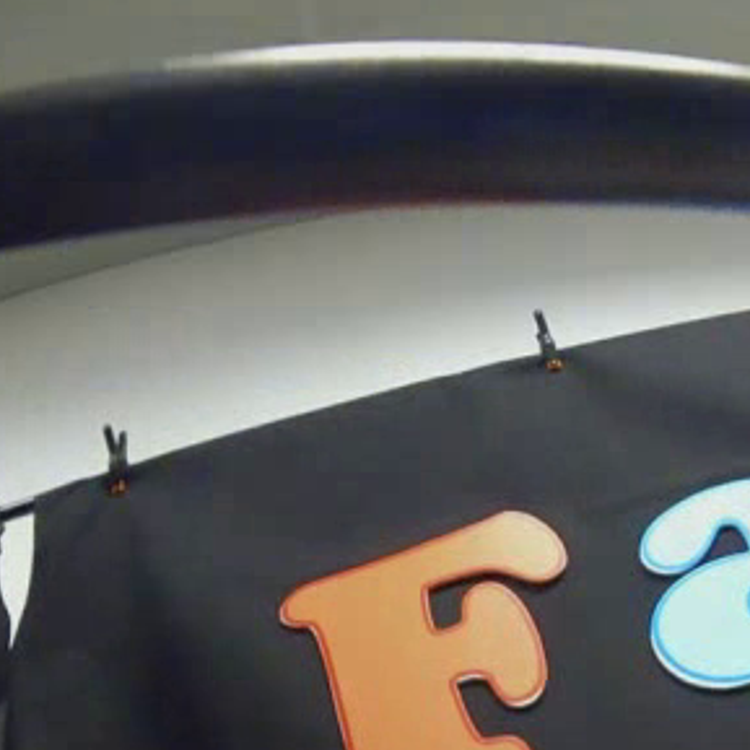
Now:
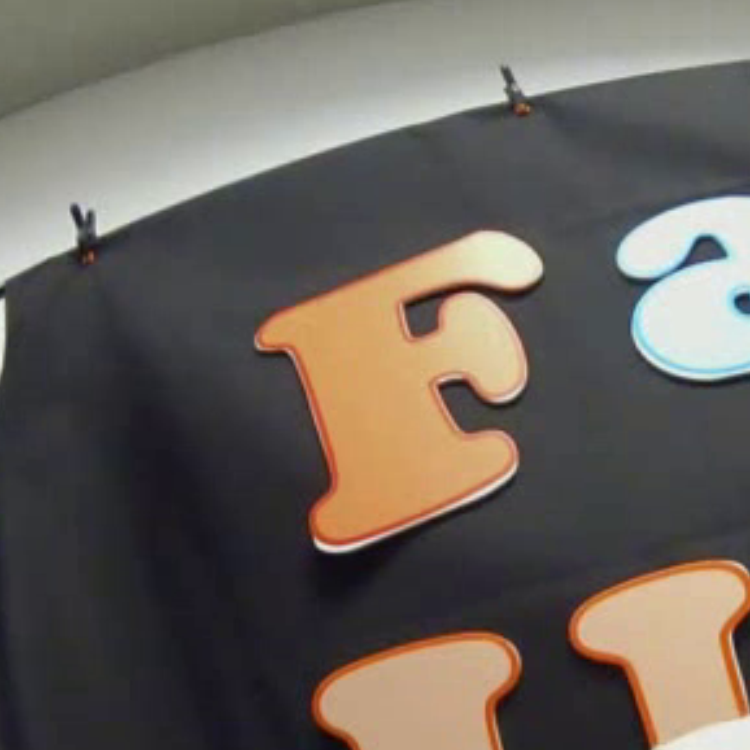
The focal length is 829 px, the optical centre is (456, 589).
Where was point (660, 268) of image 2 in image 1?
[682, 562]
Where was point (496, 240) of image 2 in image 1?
[522, 522]
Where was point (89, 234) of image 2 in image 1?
[120, 461]
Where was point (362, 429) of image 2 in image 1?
[381, 722]
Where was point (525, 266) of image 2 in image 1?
[549, 554]
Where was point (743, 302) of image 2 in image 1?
out of view
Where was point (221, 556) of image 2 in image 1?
out of view
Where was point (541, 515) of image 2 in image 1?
out of view
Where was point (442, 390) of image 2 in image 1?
[462, 689]
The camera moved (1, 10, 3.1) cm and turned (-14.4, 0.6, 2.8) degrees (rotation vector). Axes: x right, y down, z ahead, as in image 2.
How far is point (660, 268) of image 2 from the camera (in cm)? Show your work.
Same point in image 1: (682, 562)
Lens distortion: too large to triangulate
Depth ≈ 67.6 cm
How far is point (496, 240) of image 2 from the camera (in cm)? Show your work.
Same point in image 1: (522, 522)
Lens distortion: too large to triangulate
Depth ≈ 73.7 cm
